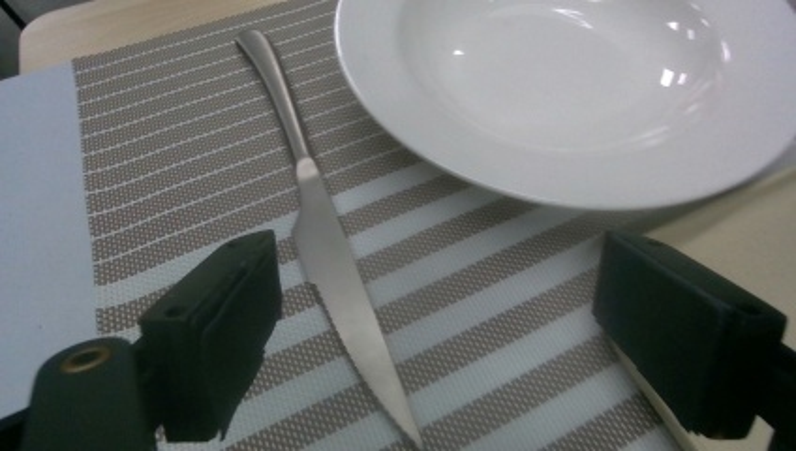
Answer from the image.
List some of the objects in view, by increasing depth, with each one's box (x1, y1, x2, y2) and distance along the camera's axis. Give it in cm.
- striped placemat: [73, 0, 676, 449]; 16.0 cm
- silver table knife: [237, 30, 422, 447]; 16.9 cm
- white plate: [336, 0, 796, 209]; 20.1 cm

